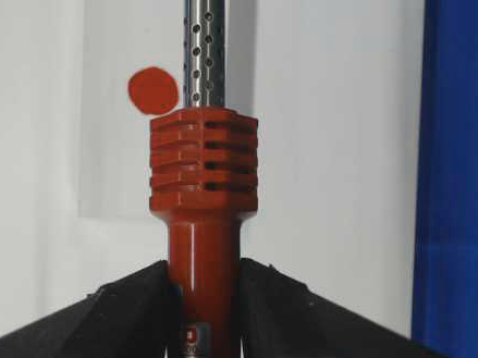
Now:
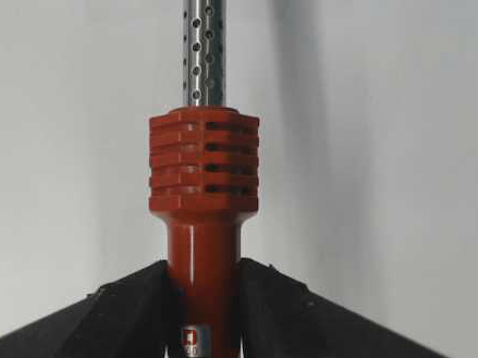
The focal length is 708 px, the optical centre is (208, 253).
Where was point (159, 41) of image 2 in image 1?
[126, 261]
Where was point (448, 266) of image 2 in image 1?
out of view
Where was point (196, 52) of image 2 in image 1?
moved
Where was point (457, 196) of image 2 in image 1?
out of view
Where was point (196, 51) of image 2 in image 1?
moved
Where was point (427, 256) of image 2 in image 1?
out of view
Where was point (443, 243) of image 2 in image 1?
out of view
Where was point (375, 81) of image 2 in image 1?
hidden
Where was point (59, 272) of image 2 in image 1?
out of view
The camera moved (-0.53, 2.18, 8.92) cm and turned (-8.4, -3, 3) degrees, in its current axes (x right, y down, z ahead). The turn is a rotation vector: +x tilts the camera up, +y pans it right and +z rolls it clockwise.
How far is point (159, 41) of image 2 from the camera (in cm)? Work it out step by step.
Match in image 1: (126, 261)
Lens distortion: small
Without the rotation = (126, 261) rotated by (8.4, 3, -3) degrees = (161, 160)
Shift in y = 160 - 41 = 119 px
Pixels from centre = 160 - 253 = -93 px
Depth = (focal length × move down - pixels from centre × move ahead) / shift = (708 × 2.18 - (-93) × 8.92) / 119 = (1543.44 - (-829.56)) / 119 = 2373 / 119 = 19.9 cm
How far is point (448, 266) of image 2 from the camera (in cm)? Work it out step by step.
Match in image 1: out of view, so can't triangulate
Depth ≈ 21.7 cm
